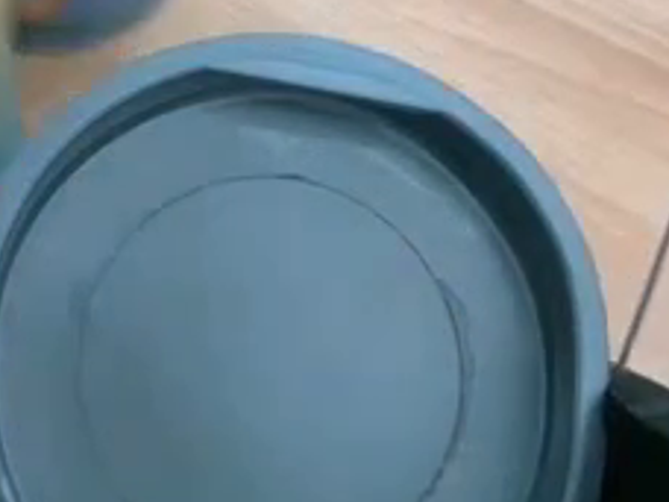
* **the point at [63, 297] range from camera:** 0.090 m.
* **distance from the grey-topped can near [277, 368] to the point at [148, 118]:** 0.028 m.
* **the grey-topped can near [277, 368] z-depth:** 0.093 m.
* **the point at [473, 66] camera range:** 0.240 m.
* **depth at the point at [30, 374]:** 0.088 m.
